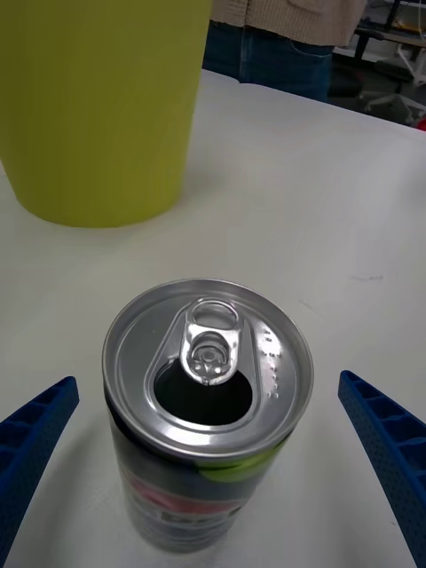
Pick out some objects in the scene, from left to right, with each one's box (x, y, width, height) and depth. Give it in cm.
1. yellow-green bin: [0, 0, 210, 227]; 21.6 cm
2. black office chair: [360, 60, 66, 65]; 343.4 cm

